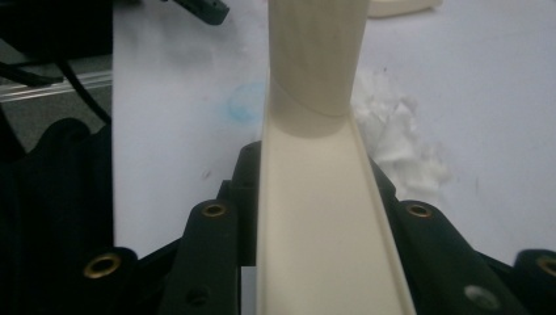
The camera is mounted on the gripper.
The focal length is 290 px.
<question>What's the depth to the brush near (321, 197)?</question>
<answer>Approx. 7.8 centimeters.</answer>
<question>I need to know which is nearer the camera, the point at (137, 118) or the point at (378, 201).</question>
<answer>The point at (378, 201).</answer>
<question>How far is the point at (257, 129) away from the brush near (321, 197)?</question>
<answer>Approx. 13.0 centimeters.</answer>
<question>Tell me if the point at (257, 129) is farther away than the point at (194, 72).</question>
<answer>No.</answer>
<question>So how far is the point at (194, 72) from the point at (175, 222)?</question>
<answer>Approx. 13.0 centimeters.</answer>
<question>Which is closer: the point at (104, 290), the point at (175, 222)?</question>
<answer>The point at (104, 290).</answer>
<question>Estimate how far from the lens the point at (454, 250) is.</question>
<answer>Approx. 6.0 centimeters.</answer>
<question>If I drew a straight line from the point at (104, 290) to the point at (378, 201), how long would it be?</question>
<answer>Approx. 6.5 centimeters.</answer>
